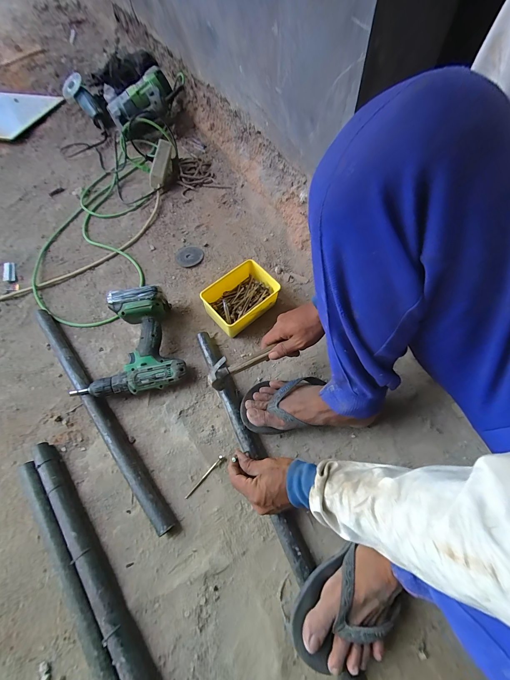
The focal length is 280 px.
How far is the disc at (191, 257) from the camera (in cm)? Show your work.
Opposite edges: (175, 257), (204, 257)
True span: about 8.0 cm
Apparent span = 204 - 175 = 29 px
Depth = focal length * true span / apparent span = 280 * 8.0 / 29 = 77.2 cm
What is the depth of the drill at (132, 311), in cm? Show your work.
Opposite edges: (157, 286), (71, 395)
True span: about 29.9 cm
Apparent span = sqrt((157 - 71)^2 + (395 - 286)^2) = 139 px
Depth = focal length * true span / apparent span = 280 * 29.9 / 139 = 60.2 cm
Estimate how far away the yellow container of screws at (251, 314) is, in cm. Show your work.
Opposite edges: (212, 319), (269, 273)
True span: about 16.9 cm
Apparent span = sqrt((269 - 212)^2 + (319 - 273)^2) = 73 px
Depth = focal length * true span / apparent span = 280 * 16.9 / 73 = 64.8 cm
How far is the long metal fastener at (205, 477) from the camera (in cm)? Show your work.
Opposite edges: (223, 456), (184, 498)
True span: about 10.6 cm
Apparent span = sqrt((223 - 184)^2 + (498 - 456)^2) = 57 px
Depth = focal length * true span / apparent span = 280 * 10.6 / 57 = 52.1 cm
